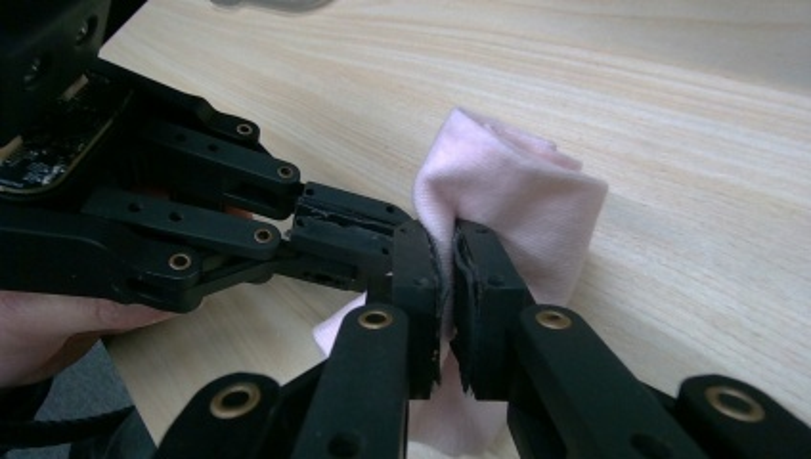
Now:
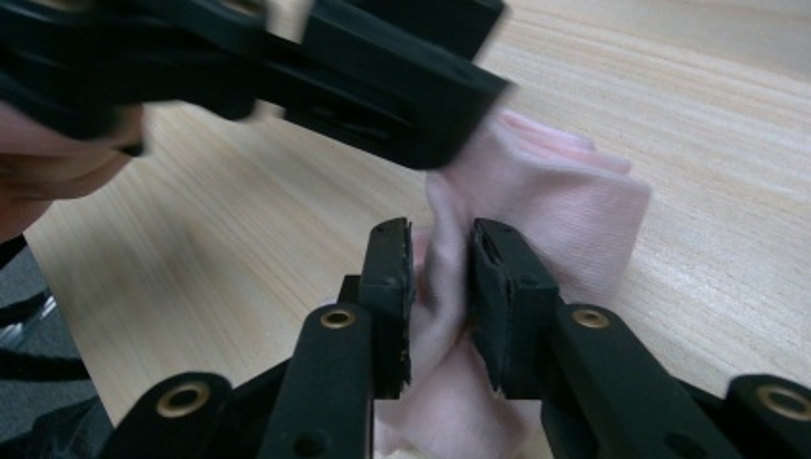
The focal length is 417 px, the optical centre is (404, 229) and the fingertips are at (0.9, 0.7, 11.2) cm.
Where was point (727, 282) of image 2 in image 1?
[674, 259]
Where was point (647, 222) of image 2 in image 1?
[604, 213]
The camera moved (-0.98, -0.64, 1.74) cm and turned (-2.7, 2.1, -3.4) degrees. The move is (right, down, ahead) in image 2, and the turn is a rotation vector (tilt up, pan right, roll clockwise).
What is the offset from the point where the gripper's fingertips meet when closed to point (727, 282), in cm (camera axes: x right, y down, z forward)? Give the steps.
Same point in image 1: (674, 259)
Lens distortion: small
Without the rotation = (674, 259) rotated by (2.7, -2.1, 3.4) degrees = (650, 254)
Disparity in x = 650 - 727 = -77 px
Pixels from centre = 650 - 404 = 246 px
Depth = (focal length · move right - pixels from centre · move ahead) / disparity = (417 · (-0.98) - 246 · 1.74) / (-77) = (-408.66 - 428.04) / (-77) = -836.7 / (-77) = 10.9 cm
Right of the camera = (x - centre x) · depth / focal length = (727 - 404) · 10.9 / 417 = 8.4 cm
Down from the camera = (y - centre y) · depth / focal length = (282 - 229) · 10.9 / 417 = 1.4 cm
From the fingertips = (right, down, depth) - fingertips = (8.4, 1.4, 10.9) - (0.9, 0.7, 11.2) = (7.5, 0.7, -0.3) cm
Between the fingers? no
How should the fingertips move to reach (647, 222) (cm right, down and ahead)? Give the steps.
Same point in image 1: (604, 213)
Lens distortion: small
Without the rotation = (604, 213) rotated by (2.7, -2.1, 3.4) degrees = (587, 205)
Disparity in x = 587 - 647 = -60 px
Pixels from centre = 587 - 404 = 183 px
Depth = (focal length · move right - pixels from centre · move ahead) / disparity = (417 · (-0.98) - 183 · 1.74) / (-60) = (-408.66 - 318.42) / (-60) = -727.08 / (-60) = 12.1 cm
Right of the camera = (x - centre x) · depth / focal length = (647 - 404) · 12.1 / 417 = 7.1 cm
Down from the camera = (y - centre y) · depth / focal length = (222 - 229) · 12.1 / 417 = -0.2 cm
From the fingertips = (right, down, depth) - fingertips = (7.1, -0.2, 12.1) - (0.9, 0.7, 11.2) = (6.2, -0.9, 0.9) cm
Between the fingers? no
